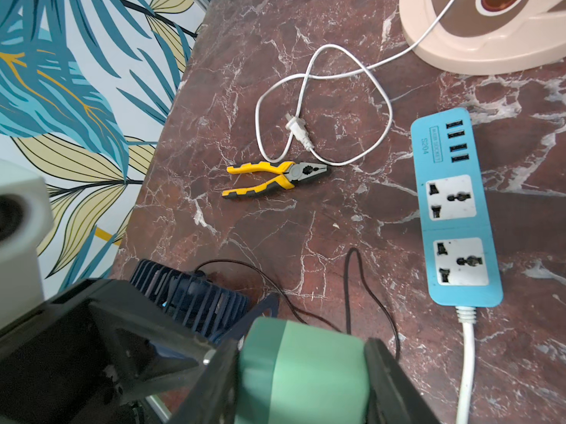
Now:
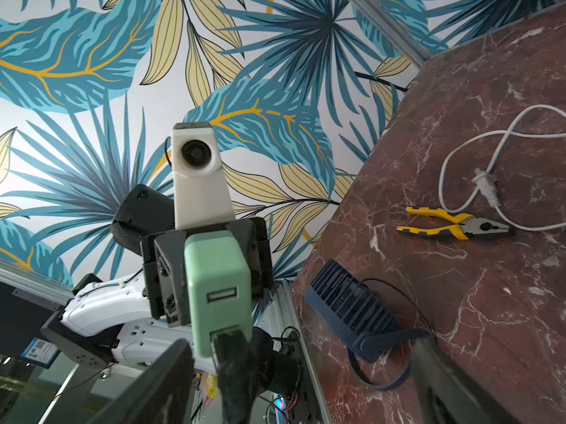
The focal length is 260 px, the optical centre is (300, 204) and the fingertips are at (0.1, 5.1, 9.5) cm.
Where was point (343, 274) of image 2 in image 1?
[166, 273]
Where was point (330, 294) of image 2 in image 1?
[156, 302]
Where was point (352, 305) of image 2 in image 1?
[190, 307]
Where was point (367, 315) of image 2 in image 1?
[211, 311]
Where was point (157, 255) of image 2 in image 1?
out of view
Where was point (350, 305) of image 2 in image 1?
[187, 309]
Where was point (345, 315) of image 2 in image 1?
[184, 323]
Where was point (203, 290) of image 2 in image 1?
out of view
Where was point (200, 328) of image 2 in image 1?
out of view
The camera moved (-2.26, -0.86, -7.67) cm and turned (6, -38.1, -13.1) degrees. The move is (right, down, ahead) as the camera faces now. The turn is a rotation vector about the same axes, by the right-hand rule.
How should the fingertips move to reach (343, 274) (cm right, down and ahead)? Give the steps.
Same point in image 1: (166, 273)
Lens distortion: small, but non-square pixels can throw off triangulation
Depth ≈ 34.3 cm
Right of the camera ≈ 5.7 cm
Down from the camera ≈ 8.6 cm
From the fingertips = (right, down, depth) − fingertips = (5.7, 8.6, 34.3) − (0.1, 5.1, 9.5) = (5.6, 3.5, 24.8) cm
Is that point where the fingertips would close? no
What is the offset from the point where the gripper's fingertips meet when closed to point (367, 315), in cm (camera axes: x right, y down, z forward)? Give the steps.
Same point in image 1: (211, 311)
Lens distortion: small, but non-square pixels can throw off triangulation
Depth ≈ 31.8 cm
Right of the camera ≈ 8.1 cm
Down from the camera ≈ 12.7 cm
From the fingertips = (right, down, depth) − fingertips = (8.1, 12.7, 31.8) − (0.1, 5.1, 9.5) = (8.0, 7.6, 22.3) cm
Is that point where the fingertips would close? no
